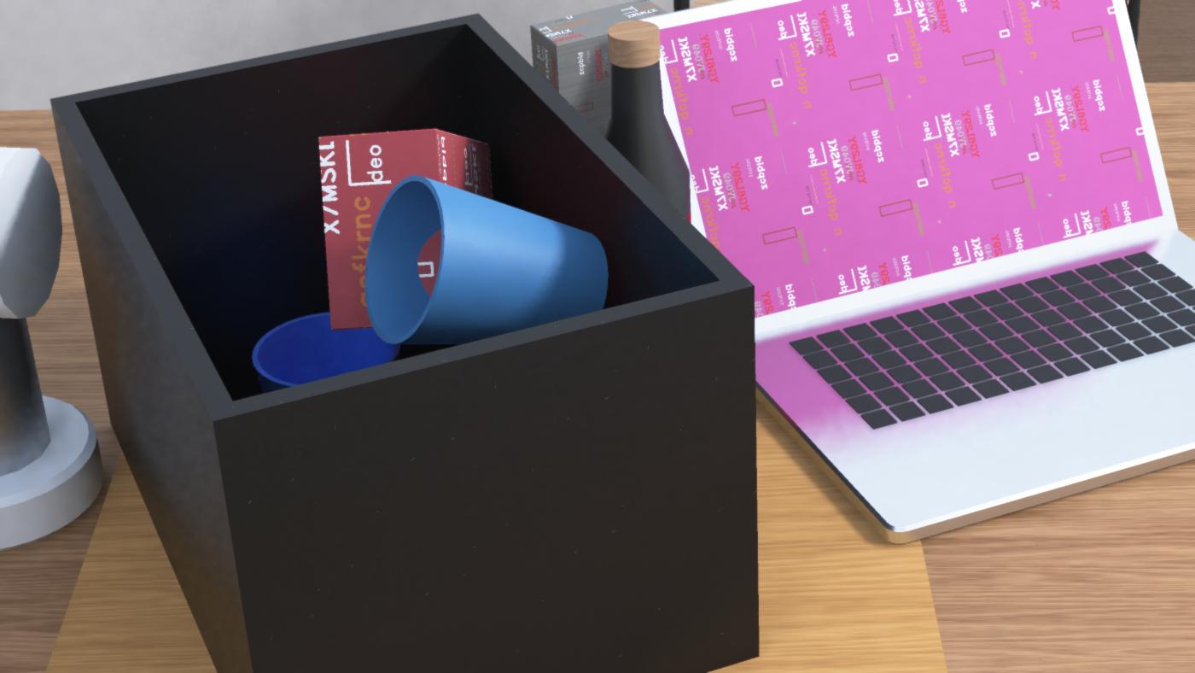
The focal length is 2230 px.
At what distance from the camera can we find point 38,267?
4.066 ft

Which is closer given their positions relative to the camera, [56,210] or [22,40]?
[56,210]

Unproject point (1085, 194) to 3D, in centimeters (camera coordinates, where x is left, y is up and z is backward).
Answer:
(-32.6, 9.5, -149.2)

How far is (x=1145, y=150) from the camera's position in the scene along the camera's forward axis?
1.51 meters

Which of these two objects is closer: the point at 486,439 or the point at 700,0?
the point at 486,439

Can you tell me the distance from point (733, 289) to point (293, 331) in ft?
1.19

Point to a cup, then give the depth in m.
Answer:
[478,267], 1.113 m

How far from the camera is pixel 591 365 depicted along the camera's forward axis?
1.03 meters

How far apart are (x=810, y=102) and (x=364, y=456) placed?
1.755 ft

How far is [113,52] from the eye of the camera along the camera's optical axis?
3.56m

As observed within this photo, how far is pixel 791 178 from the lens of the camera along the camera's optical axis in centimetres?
142.9

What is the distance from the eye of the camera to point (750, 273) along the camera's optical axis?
141.7 centimetres

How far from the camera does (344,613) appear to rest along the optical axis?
1041 mm

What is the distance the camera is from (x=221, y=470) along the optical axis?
979 mm

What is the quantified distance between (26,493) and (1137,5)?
183.7cm

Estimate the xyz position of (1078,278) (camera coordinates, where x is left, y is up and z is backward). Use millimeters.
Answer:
(-314, 38, -1456)

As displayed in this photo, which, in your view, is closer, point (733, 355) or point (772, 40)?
point (733, 355)

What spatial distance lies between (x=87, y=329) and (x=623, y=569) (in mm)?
542
